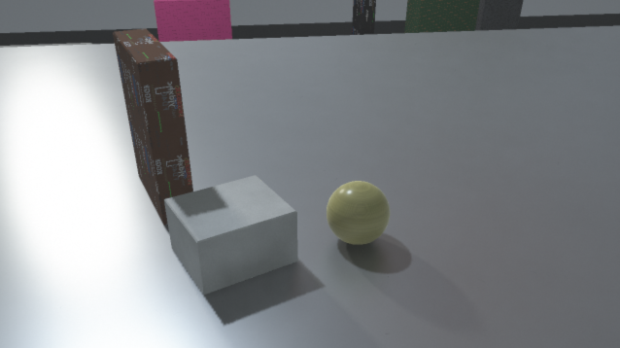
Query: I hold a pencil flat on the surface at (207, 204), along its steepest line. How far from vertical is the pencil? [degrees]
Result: 90°
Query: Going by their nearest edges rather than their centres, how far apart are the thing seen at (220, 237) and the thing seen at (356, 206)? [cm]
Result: 3 cm
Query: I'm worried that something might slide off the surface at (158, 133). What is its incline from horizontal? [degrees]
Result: 90°
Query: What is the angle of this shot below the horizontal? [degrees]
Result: 28°
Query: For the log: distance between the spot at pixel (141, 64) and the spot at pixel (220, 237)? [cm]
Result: 12 cm
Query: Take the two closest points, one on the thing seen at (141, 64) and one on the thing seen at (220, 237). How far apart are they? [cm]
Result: 3 cm
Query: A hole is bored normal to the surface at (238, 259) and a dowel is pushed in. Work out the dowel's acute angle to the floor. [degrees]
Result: 0°
